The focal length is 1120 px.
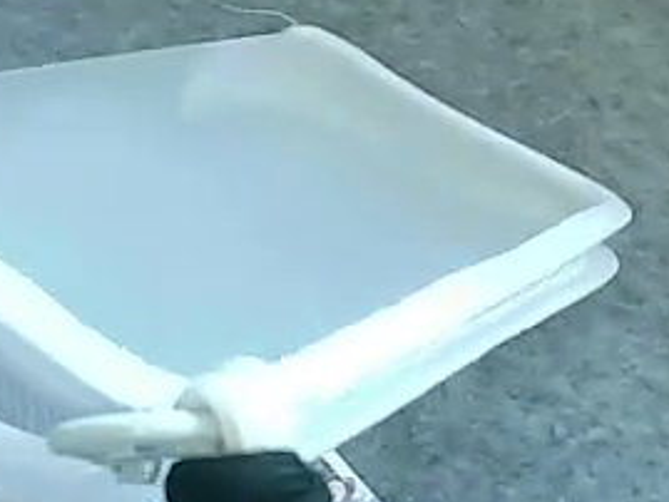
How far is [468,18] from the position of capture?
16.54 inches

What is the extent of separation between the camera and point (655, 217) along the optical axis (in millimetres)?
354

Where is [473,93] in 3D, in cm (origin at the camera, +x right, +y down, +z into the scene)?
(4.7, -5.3, 39.0)

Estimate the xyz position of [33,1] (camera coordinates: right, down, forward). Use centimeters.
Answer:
(-10.6, -8.7, 40.3)

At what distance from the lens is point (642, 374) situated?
309 millimetres

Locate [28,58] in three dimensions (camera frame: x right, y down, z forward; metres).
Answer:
(-0.102, -0.064, 0.380)

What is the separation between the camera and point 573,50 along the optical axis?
41.2cm

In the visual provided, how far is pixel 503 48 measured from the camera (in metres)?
0.410

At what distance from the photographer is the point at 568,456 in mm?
287

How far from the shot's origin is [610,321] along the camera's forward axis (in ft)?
1.057

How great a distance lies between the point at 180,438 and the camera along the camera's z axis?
4.86 inches

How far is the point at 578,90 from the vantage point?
396 mm
